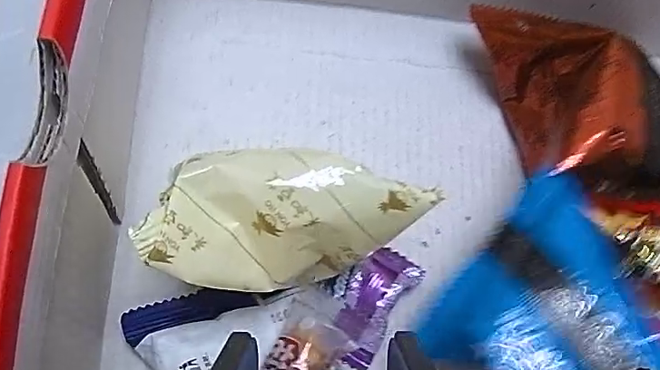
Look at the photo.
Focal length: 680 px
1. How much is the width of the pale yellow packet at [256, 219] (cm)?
about 3.9 cm
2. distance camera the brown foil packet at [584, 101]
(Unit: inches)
about 8.3 in
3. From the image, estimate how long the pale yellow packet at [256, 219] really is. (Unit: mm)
about 73 mm
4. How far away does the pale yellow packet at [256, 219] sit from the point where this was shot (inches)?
about 7.0 in
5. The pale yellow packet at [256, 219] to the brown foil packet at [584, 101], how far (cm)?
about 11.4 cm
